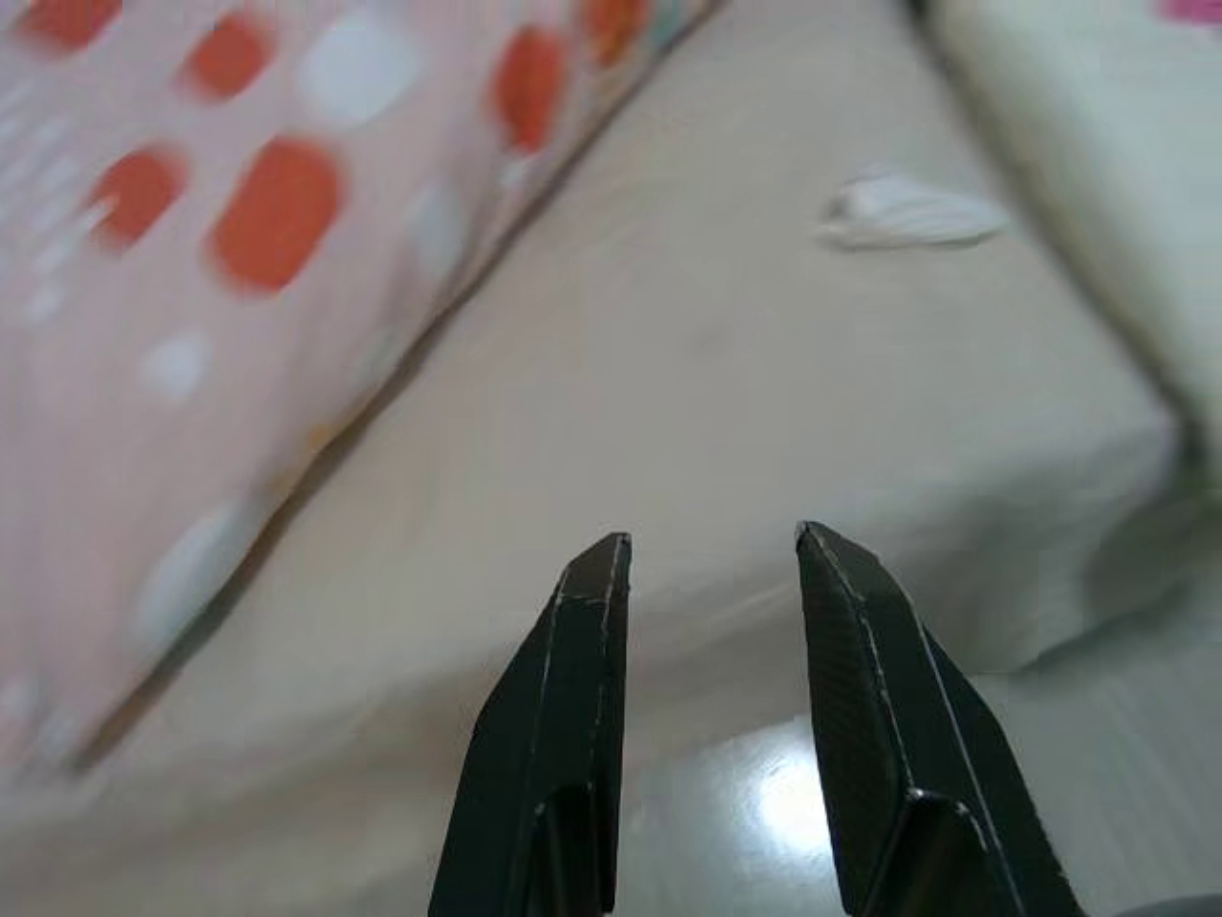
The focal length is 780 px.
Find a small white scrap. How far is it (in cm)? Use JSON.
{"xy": [884, 209], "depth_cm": 43.5}
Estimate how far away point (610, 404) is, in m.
0.411
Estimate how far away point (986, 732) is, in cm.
7.3
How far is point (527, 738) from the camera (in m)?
0.073
